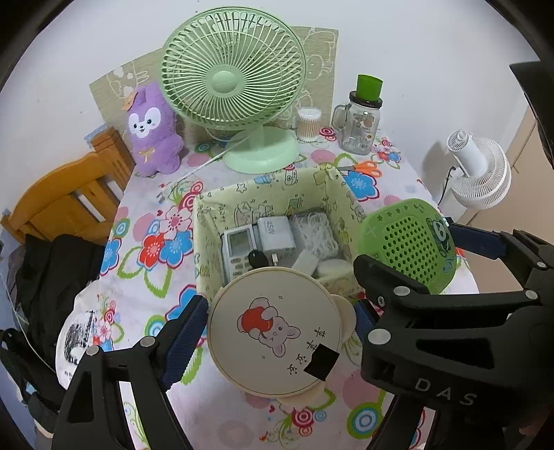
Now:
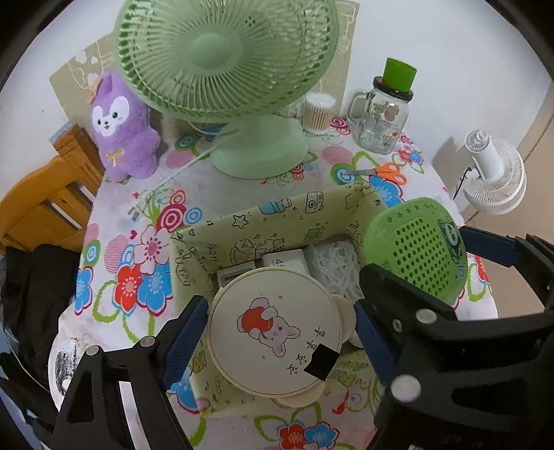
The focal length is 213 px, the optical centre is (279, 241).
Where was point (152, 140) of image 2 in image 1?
[177, 143]
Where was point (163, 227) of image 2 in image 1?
[184, 207]
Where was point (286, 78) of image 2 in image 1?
[273, 98]
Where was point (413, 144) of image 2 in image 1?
[393, 146]
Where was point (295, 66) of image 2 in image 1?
[278, 90]
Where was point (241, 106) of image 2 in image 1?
[245, 118]
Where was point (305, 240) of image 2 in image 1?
[289, 209]
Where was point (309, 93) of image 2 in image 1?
[300, 108]
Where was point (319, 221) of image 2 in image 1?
[296, 193]
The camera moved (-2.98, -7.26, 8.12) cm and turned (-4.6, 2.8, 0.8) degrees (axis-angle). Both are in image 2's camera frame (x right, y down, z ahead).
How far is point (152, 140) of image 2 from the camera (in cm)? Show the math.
Same point in image 1: (177, 143)
Lens distortion: too large to triangulate
Estimated depth ≈ 29.2 cm
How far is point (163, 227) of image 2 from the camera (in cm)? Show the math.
Same point in image 1: (184, 207)
Lens distortion: too large to triangulate
Estimated depth ≈ 28.3 cm
